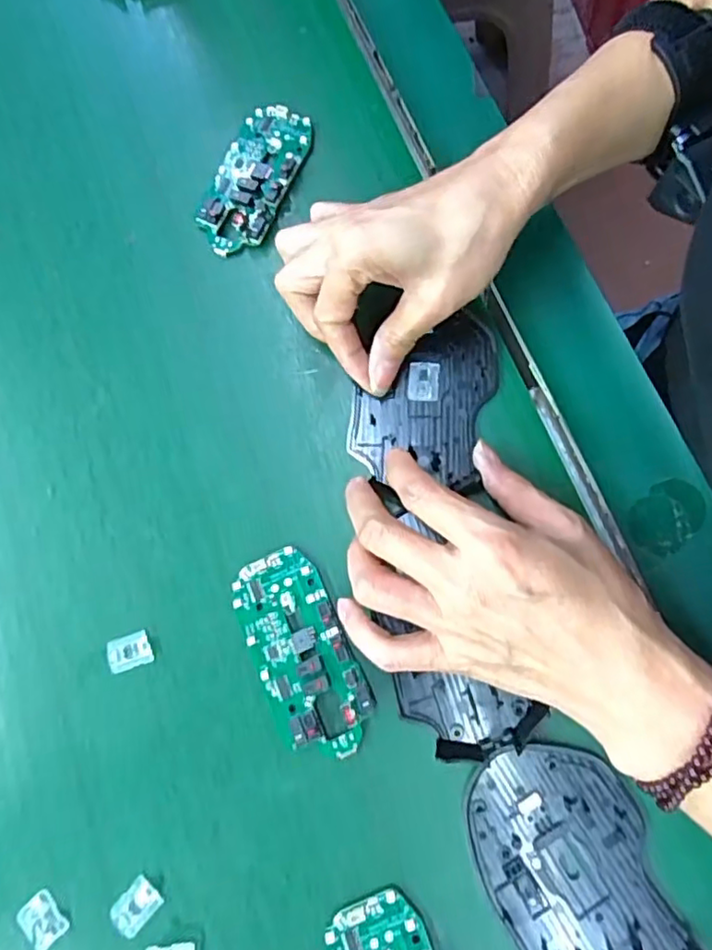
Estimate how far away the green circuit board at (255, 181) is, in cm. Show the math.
Edges: (289, 108), (218, 256)
True span ≈ 9.9 cm
Span in the image = √((289 − 218)² + (256 − 108)²) = 164 px
Focal length ≈ 620 px
Distance = focal length × true span ÷ span in the image = 620 × 9.9 ÷ 164 = 37.4 cm
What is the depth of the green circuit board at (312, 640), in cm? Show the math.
Edges: (259, 558), (347, 758)
True span ≈ 10.5 cm
Span in the image = √((347 − 259)² + (758 − 558)²) = 219 px
Distance = focal length × true span ÷ span in the image = 620 × 10.5 ÷ 219 = 29.7 cm
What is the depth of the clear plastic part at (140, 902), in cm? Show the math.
Edges: (156, 884), (115, 930)
True span ≈ 2.8 cm
Span in the image = √((156 − 115)² + (930 − 884)²) = 62 px
Distance = focal length × true span ÷ span in the image = 620 × 2.8 ÷ 62 = 28.0 cm
